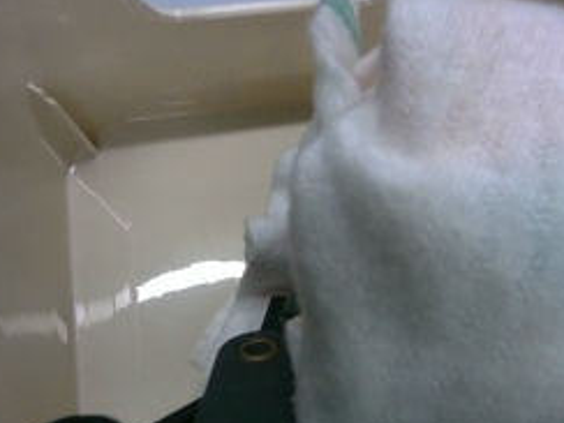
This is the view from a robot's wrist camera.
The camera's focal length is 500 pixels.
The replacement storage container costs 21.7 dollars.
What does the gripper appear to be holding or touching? Soft white fabric
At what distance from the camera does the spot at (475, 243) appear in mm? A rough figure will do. 53 mm.
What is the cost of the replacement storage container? The replacement storage container costs 21.7 dollars.
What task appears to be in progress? The gripper appears to be handling a fabric item inside or above a container.
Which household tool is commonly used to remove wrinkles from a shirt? A clothes iron
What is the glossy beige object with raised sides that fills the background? It appears to be a plastic tub or bin.
